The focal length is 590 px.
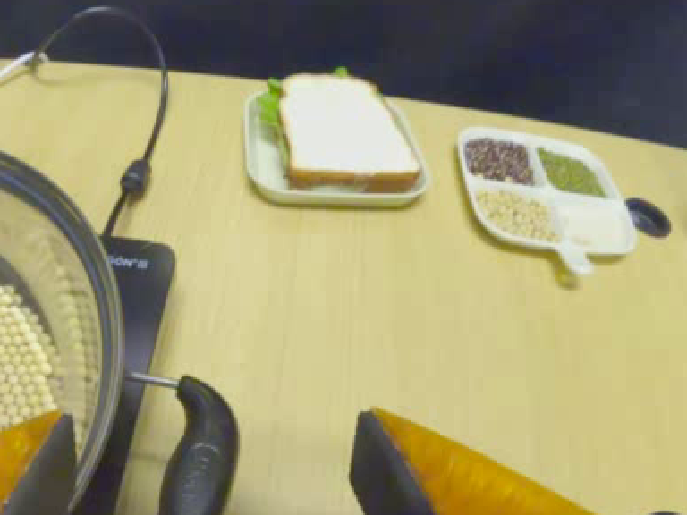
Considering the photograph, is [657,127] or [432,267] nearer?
[432,267]

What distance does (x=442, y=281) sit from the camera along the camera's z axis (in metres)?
0.422

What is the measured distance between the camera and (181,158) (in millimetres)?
466

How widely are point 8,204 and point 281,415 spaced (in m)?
0.202

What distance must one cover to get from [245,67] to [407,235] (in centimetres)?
35.6

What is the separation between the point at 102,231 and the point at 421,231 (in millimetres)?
245

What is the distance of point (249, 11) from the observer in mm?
600

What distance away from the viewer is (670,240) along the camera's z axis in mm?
507

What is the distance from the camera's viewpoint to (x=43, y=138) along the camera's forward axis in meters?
0.450

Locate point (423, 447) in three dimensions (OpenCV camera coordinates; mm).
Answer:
(21, 52, 133)

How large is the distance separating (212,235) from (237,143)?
12.4cm

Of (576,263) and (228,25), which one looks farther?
(228,25)

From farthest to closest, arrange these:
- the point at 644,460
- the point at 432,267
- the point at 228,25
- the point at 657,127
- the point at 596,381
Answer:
1. the point at 657,127
2. the point at 228,25
3. the point at 432,267
4. the point at 596,381
5. the point at 644,460

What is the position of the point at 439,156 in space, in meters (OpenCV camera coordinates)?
(0.093, -0.105, 0.532)

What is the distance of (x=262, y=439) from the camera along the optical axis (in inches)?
12.25

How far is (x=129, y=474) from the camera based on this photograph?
0.277 meters

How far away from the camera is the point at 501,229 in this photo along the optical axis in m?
0.450
